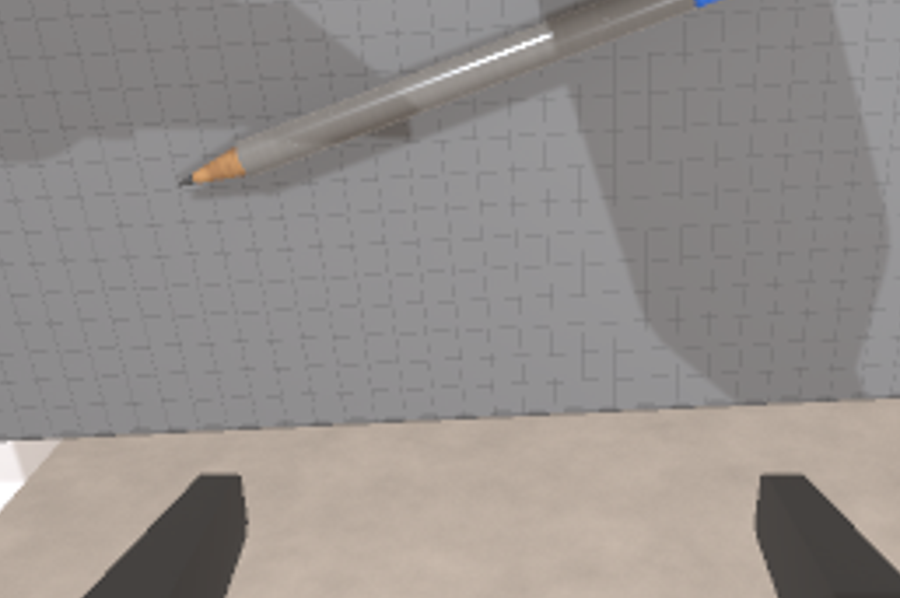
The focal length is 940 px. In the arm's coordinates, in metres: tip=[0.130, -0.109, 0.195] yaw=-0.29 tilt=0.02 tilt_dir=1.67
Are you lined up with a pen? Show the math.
Pen: pixel (485, 68)
Spot straight below the gripper: (503, 194)
Gap right in the image: about -0.003 m
Gap up in the image: about 0.032 m
Image right, in the arm's axes = (cos(yaw), sin(yaw)) = (cos(-0.29), sin(-0.29)) = (0.958, -0.286)
Image up, in the arm's axes = (-sin(yaw), cos(yaw)) = (0.286, 0.958)
Move = gap right * image right + gap up * image up = -0.003 * (0.958, -0.286) + 0.032 * (0.286, 0.958) = (0.006, 0.032) m
Goal = tip + move = (0.130, -0.109) + (0.006, 0.032) = (0.136, -0.077) m
Length of the move = sqrt(0.006^2 + 0.032^2) = 0.033 m
Lined up (within 0.02 m)? 0.033 >= 0.02, so no
